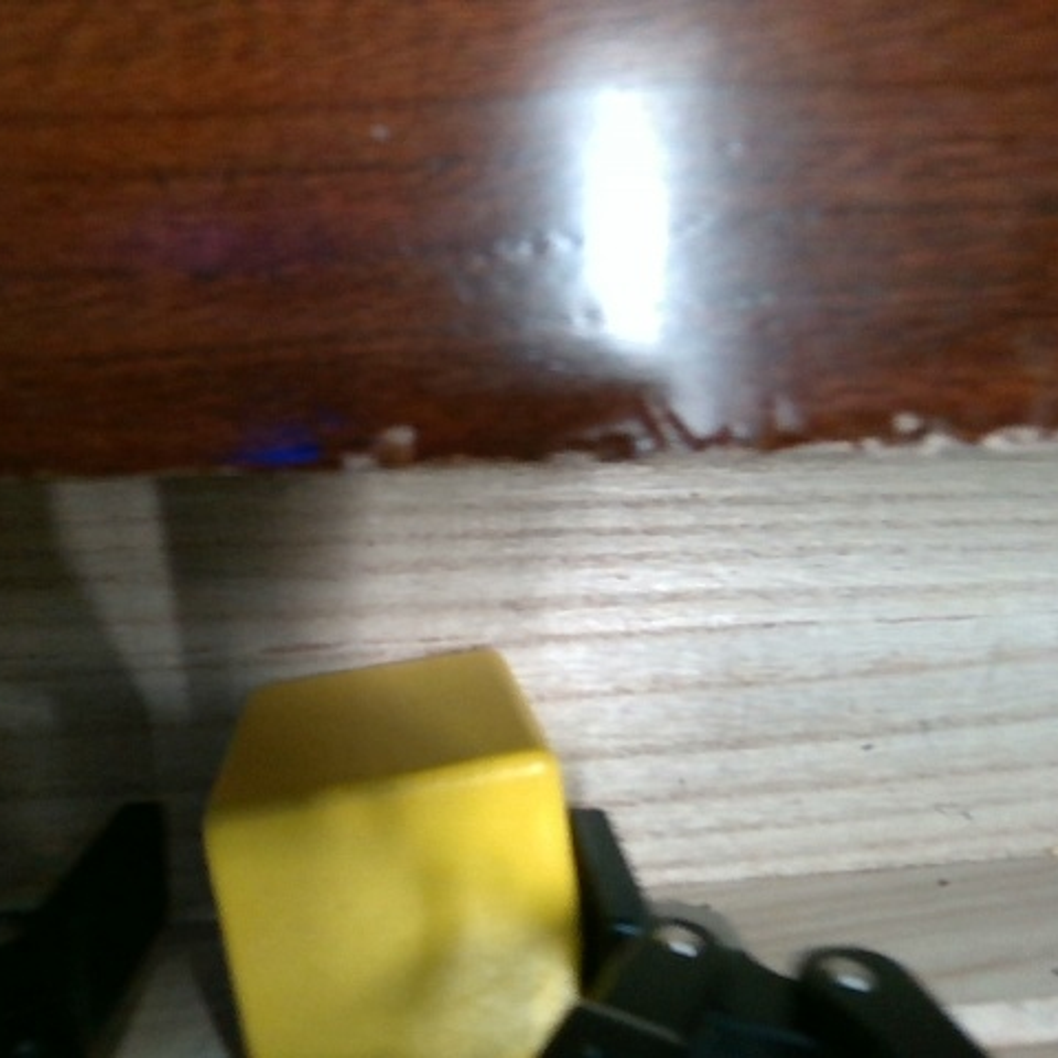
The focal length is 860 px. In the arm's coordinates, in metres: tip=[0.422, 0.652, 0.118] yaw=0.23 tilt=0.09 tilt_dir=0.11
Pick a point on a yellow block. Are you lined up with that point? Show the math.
Yellow block: at (393, 871)
Spot straight below the gripper: (372, 842)
Error right in the picture ≈ 0.002 m
Error up in the picture ≈ 0.019 m, ignoring height (the point only appears below the landing spot because of the viewpoint)
Picture right, in the arm's axes = (cos(yaw), sin(yaw)) = (cos(0.23), sin(0.23)) = (0.974, 0.228)
Picture up, in the arm's axes = (-sin(yaw), cos(yaw)) = (-0.228, 0.974)
Move = error right · picture right + error up · picture up = 0.002 · (0.974, 0.228) + 0.019 · (-0.228, 0.974) = (-0.002, 0.019) m
Target = tip + move = (0.422, 0.652) + (-0.002, 0.019) = (0.420, 0.671) m
Distance to move = √((-0.002)² + 0.019²) = 0.019 m
Lined up (within 0.02 m)? 0.019 < 0.02, so yes
